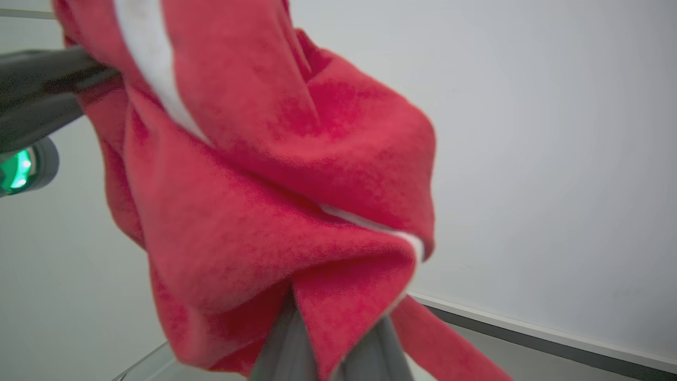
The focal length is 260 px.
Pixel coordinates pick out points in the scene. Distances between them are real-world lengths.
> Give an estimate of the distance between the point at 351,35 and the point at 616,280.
716 mm.
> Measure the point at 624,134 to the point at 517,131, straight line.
146 mm.
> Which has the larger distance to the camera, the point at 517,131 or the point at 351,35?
The point at 351,35.
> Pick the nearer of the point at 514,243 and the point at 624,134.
The point at 624,134.
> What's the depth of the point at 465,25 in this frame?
448 mm.
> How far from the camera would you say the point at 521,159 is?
470 mm.
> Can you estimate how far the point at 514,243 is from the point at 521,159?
180 mm.
